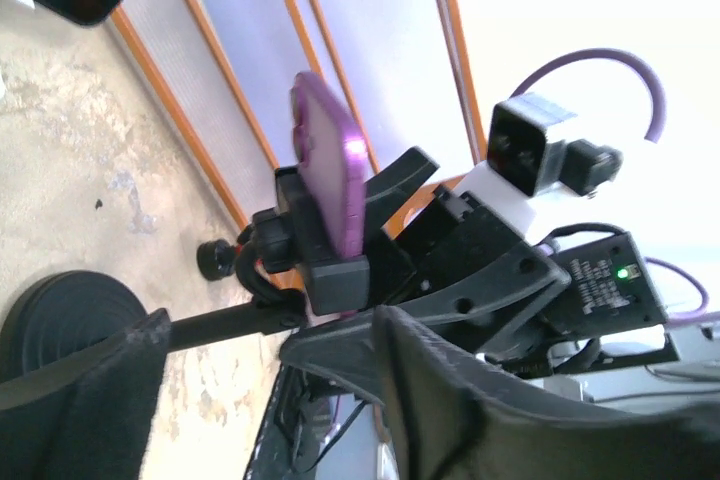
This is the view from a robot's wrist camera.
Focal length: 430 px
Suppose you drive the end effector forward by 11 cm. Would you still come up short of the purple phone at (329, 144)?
No.
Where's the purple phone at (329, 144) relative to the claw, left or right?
right
